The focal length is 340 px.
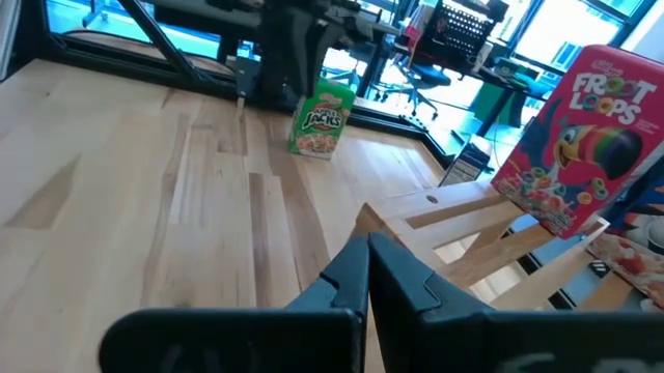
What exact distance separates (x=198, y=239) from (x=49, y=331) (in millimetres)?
135

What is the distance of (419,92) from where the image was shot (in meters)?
3.715

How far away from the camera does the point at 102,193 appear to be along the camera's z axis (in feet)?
1.156

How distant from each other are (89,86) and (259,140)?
0.262 m

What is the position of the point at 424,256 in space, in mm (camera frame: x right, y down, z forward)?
(47, 38, 185)

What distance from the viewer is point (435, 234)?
206 millimetres

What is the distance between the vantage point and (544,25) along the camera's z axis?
3.484m

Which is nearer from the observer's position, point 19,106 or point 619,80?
point 619,80

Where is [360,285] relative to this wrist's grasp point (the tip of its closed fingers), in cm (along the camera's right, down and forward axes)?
(-0.6, 0.2, -4.0)

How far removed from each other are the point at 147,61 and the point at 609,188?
670mm

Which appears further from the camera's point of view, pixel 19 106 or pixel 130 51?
pixel 130 51

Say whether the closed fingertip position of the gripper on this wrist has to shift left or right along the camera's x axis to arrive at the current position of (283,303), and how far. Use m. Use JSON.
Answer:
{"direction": "left", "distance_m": 0.064}

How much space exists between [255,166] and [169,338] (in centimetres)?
46.7

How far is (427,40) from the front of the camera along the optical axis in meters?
2.212

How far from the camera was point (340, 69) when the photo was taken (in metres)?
3.405

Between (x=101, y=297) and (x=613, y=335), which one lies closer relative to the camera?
(x=613, y=335)

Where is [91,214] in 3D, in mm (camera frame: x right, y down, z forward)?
(-243, 28, 327)

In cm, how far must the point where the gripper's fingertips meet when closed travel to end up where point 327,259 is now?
29.1

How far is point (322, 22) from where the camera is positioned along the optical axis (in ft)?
1.127

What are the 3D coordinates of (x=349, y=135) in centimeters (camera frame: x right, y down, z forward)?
(2.1, -10.5, 68.6)

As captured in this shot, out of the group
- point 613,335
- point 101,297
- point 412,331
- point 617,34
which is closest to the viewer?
point 613,335

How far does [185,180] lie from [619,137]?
16.58 inches

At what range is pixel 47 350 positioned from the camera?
0.754 feet

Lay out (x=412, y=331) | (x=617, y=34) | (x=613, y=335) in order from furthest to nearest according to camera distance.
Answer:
(x=617, y=34)
(x=412, y=331)
(x=613, y=335)

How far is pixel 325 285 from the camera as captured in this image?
0.225 feet

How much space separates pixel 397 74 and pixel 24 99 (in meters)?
3.447

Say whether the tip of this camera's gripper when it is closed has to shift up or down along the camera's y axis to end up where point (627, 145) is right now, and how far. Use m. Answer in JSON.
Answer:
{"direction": "up", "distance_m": 0.045}
